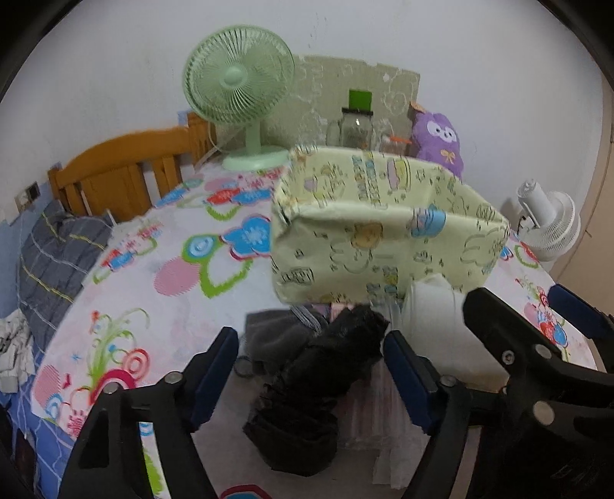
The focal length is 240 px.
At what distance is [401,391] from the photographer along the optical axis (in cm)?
8.2

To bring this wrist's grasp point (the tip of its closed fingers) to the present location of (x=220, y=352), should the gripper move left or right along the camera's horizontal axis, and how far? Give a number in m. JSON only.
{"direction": "left", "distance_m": 0.036}

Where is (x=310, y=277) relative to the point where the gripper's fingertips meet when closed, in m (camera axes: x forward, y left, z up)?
(0.048, -0.001, 0.028)

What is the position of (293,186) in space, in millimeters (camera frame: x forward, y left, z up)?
(203, 14, 73)

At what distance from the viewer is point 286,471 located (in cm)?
8.7

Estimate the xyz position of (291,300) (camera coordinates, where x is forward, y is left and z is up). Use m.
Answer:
(0.198, 0.015, -0.027)

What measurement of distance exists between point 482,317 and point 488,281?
0.220 meters

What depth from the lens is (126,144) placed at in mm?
518

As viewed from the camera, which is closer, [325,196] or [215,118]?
[325,196]

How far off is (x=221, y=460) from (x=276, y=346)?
88 mm

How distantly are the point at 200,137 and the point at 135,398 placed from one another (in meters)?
0.667

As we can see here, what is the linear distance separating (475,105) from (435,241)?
0.688 meters

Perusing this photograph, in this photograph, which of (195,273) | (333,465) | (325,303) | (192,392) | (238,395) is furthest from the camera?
(195,273)

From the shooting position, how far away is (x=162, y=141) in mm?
532

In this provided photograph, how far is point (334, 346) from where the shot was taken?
0.111 m

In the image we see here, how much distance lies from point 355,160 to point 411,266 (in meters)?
0.153

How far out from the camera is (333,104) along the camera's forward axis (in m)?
0.515

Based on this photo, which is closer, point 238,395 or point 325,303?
point 238,395

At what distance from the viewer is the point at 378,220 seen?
14.0 centimetres

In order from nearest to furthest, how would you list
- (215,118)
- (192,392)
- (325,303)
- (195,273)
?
1. (192,392)
2. (325,303)
3. (195,273)
4. (215,118)

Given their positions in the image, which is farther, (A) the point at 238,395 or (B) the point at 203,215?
(B) the point at 203,215

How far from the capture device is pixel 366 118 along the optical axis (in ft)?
1.388

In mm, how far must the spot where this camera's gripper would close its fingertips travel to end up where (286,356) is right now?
25

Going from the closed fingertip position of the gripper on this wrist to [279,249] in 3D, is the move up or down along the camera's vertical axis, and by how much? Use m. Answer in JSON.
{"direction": "up", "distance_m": 0.048}

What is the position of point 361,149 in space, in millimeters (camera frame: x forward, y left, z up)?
(471, -116, 265)

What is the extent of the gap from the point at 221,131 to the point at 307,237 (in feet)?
1.947

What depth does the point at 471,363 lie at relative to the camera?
0.114 meters
